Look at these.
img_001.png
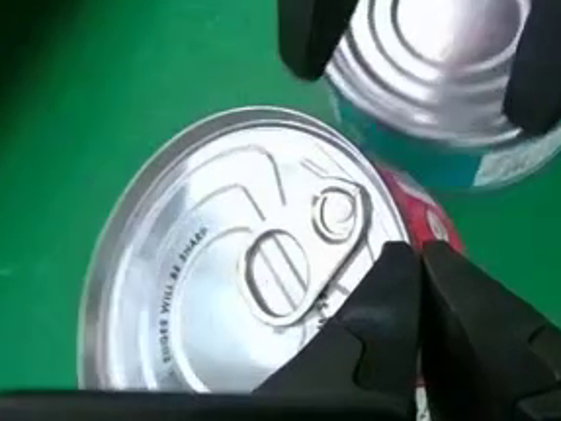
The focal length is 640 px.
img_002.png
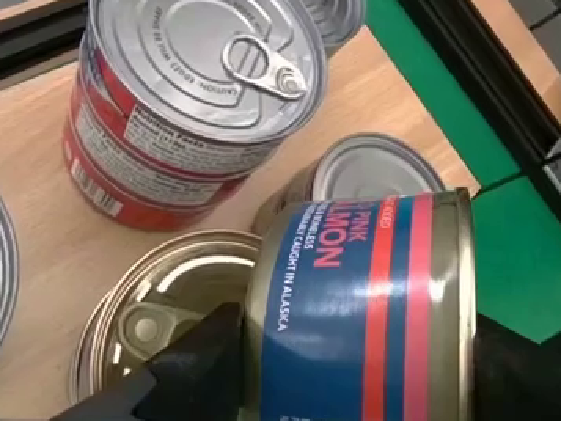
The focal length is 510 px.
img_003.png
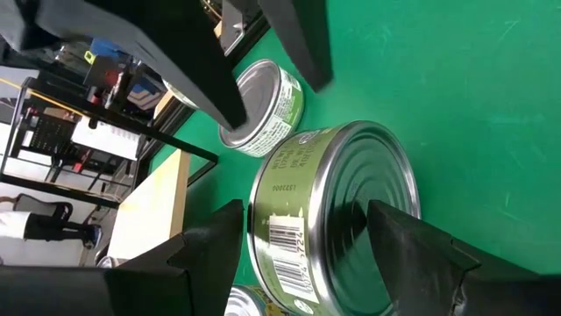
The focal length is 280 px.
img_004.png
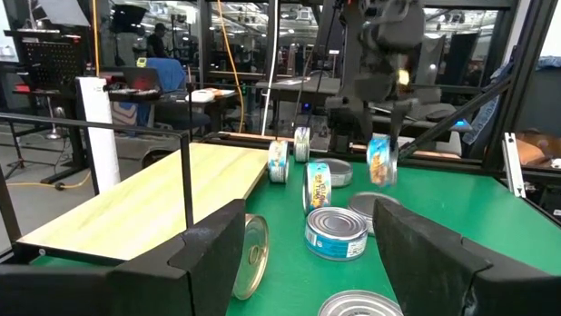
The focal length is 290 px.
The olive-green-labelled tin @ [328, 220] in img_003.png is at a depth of 89 mm.
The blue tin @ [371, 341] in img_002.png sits 88 mm from the camera.
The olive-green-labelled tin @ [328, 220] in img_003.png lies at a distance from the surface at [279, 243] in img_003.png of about 18 mm.
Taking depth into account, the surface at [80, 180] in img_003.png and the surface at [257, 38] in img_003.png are 4143 mm apart.
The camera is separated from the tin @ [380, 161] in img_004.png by 482 mm.
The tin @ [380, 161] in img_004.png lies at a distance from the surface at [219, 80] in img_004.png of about 2902 mm.
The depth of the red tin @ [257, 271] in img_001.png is 125 mm.
